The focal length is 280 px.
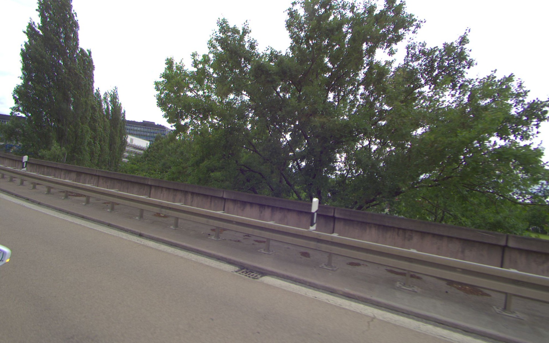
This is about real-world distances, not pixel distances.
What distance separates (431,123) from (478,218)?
6.38m

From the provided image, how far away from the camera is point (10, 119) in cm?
2283

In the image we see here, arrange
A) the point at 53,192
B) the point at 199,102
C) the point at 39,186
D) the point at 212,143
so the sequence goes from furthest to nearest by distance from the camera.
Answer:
1. the point at 39,186
2. the point at 53,192
3. the point at 199,102
4. the point at 212,143

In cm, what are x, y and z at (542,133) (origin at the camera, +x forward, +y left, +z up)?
(652, -617, 103)

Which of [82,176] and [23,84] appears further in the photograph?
[23,84]

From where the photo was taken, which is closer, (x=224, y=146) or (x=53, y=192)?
(x=224, y=146)

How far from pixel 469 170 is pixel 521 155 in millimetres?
1515

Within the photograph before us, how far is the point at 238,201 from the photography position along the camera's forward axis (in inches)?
289

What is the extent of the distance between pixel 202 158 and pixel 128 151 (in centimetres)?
6414

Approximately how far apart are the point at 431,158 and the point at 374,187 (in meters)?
2.00

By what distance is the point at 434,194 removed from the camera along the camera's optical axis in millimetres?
13761

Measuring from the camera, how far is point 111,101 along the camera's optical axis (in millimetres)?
54731

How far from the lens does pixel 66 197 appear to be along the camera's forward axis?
9582 millimetres

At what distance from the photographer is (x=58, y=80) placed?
22828 mm

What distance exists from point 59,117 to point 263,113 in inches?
1013

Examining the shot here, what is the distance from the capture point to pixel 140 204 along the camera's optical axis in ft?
23.5

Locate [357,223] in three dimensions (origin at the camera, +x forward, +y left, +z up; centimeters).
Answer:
(599, -175, -90)

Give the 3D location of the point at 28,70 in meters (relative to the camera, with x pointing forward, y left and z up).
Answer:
(21.80, 19.08, 8.08)

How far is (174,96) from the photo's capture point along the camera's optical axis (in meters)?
10.9

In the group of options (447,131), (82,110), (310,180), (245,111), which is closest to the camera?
(447,131)

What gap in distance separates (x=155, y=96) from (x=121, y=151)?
209 feet

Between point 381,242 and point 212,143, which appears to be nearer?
point 381,242

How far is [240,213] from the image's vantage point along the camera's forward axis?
24.0 ft
